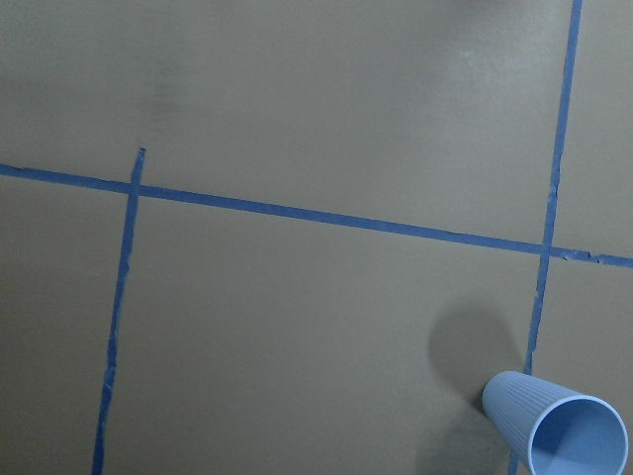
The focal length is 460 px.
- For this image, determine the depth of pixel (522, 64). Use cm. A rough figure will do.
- Looks like 45 cm.
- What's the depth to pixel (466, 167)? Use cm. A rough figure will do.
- 45 cm.
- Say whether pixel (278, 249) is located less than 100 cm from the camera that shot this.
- yes
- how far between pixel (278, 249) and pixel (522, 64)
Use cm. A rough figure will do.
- roughly 30 cm
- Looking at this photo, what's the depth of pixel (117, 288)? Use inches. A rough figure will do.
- Around 16 in.
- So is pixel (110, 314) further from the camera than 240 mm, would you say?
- yes
